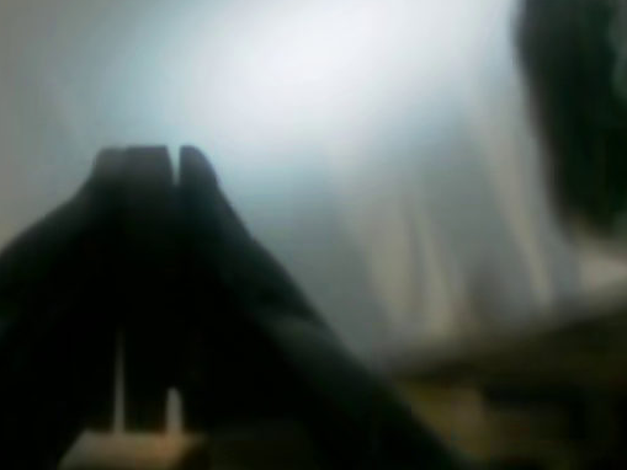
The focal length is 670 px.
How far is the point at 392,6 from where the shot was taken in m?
0.383

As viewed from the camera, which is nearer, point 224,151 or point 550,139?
point 224,151

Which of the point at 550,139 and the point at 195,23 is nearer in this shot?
the point at 195,23

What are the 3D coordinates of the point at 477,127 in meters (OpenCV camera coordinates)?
(0.092, -0.064, 0.428)

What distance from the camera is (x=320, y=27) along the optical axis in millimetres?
329

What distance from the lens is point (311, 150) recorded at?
0.303m

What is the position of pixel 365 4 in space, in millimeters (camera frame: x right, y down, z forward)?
(25, -120, 362)

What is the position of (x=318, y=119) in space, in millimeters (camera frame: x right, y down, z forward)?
(1, -52, 312)

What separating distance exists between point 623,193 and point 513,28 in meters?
0.168

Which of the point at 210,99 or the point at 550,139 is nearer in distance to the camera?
the point at 210,99

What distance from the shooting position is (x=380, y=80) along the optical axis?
35.9 centimetres

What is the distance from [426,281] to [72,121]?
0.201 metres

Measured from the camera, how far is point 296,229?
0.933 ft

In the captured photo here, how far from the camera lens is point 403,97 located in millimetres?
372

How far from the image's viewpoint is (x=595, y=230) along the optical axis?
1.727 feet

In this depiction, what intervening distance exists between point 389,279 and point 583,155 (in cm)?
27.7

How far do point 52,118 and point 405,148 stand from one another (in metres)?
0.205

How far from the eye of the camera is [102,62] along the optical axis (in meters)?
0.222

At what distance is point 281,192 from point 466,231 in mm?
142

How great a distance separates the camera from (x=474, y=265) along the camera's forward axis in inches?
15.28

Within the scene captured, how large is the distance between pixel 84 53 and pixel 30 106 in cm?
3.1
